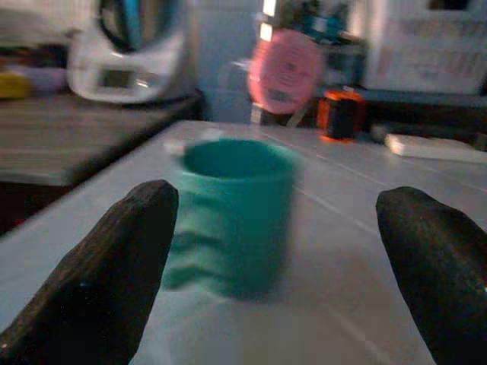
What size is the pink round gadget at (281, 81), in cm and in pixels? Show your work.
Physical size ≈ 15.1 cm
Edge pixels: (272, 111), (297, 31)
Size in the image = √((297 - 272)² + (111 - 31)²) = 84 px
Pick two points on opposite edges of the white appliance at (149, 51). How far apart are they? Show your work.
Physical size ≈ 32.0 cm
Edge pixels: (71, 51), (195, 51)
Size in the image = 195 - 71 = 124 px
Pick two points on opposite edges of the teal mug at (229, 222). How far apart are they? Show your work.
Physical size ≈ 10.9 cm
Edge pixels: (221, 294), (239, 140)
Size in the image = √((239 - 221)² + (294 - 140)²) = 155 px
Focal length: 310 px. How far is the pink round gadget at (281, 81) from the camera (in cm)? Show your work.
Distance from the camera = focal length × physical size / size in the image = 310 × 15.1 / 84 = 55.7 cm
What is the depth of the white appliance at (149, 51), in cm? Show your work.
Distance from the camera = focal length × physical size / size in the image = 310 × 32.0 / 124 = 80.0 cm
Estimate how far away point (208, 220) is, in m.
0.176
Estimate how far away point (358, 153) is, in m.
0.506
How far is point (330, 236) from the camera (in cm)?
28.3
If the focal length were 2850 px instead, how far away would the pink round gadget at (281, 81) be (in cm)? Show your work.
Distance from the camera = focal length × physical size / size in the image = 2850 × 15.1 / 84 = 512.3 cm
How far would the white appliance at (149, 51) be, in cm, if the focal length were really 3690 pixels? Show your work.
Distance from the camera = focal length × physical size / size in the image = 3690 × 32.0 / 124 = 952.3 cm
